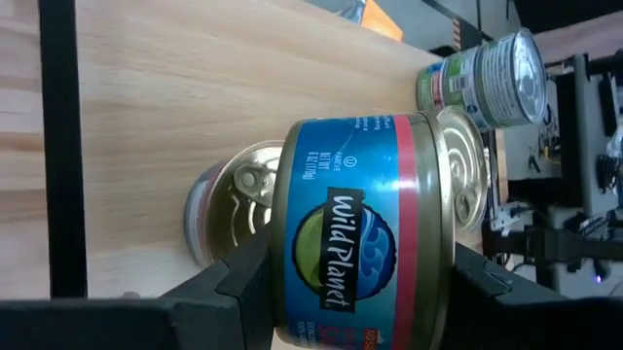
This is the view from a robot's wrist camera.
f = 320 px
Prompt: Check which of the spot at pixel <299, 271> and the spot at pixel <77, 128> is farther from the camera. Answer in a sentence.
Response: That's the spot at pixel <77, 128>.

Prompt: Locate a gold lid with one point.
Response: <441, 185>

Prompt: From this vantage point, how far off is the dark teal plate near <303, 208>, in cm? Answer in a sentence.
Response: I can't see the dark teal plate here.

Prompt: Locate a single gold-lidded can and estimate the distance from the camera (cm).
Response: <238, 198>, 16 centimeters

